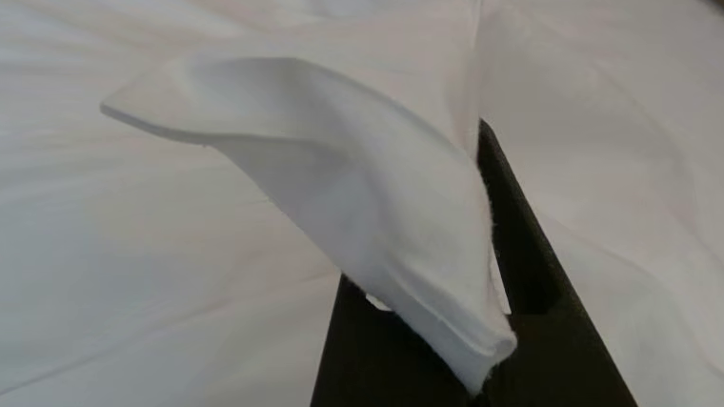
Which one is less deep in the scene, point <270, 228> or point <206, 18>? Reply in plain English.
In the depth comparison of point <270, 228> and point <206, 18>, the closer one is point <270, 228>.

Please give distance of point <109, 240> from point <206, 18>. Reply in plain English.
The direct distance between point <109, 240> and point <206, 18> works out to 24.0cm.

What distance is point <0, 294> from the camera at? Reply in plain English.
The camera depth at point <0, 294> is 30.4cm.

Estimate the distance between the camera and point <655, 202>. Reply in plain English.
Point <655, 202> is at a depth of 41.7cm.

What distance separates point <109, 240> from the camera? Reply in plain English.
Point <109, 240> has a depth from the camera of 33.3cm.

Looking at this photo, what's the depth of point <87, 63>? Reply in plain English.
The camera depth at point <87, 63> is 42.4cm.

